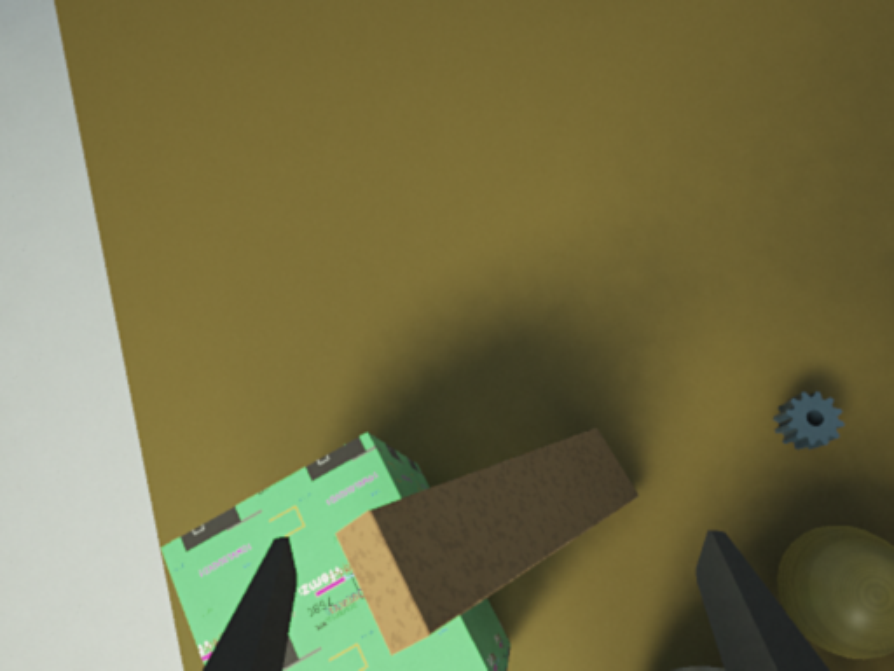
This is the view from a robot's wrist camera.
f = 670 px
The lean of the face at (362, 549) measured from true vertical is 57 deg.
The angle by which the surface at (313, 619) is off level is 0 deg.
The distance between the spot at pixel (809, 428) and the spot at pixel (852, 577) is 77 mm.
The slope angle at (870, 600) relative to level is 7 deg.
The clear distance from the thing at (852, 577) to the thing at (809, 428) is 39 mm.
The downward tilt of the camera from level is 72 deg.
